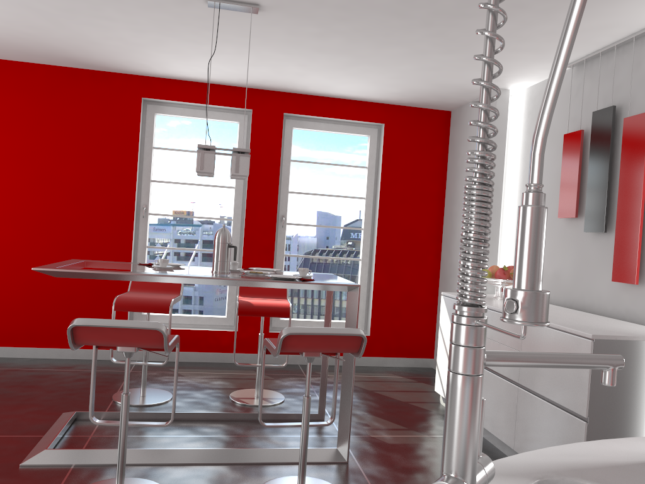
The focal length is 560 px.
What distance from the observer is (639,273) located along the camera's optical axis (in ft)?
10.8

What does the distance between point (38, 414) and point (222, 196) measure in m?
2.52

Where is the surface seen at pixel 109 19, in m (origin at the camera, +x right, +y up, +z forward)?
(-1.42, 1.48, 3.72)

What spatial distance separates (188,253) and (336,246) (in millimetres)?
1441

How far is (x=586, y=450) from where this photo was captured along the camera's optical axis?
1.08m

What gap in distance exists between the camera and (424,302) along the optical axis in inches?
222

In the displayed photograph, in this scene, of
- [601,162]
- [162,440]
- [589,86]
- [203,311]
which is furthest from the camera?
[203,311]

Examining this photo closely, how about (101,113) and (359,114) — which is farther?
(359,114)

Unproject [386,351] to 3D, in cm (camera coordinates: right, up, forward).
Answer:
(64, -109, 557)

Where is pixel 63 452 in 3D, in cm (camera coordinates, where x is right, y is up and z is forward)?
(-135, -110, 291)

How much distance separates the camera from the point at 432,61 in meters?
4.14

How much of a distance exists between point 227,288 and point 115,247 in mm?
1088

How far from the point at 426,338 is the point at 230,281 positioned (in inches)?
125

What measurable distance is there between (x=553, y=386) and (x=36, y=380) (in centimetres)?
369

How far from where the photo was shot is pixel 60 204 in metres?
4.98

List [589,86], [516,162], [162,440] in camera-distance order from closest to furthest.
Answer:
[162,440] → [589,86] → [516,162]

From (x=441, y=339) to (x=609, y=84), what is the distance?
215 centimetres

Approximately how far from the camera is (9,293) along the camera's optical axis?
492 cm

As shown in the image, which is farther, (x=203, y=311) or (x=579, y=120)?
(x=203, y=311)

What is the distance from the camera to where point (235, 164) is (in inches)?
126

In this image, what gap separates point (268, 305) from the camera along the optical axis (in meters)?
4.06

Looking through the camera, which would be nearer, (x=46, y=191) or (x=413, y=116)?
(x=46, y=191)

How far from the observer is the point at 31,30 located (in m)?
4.06
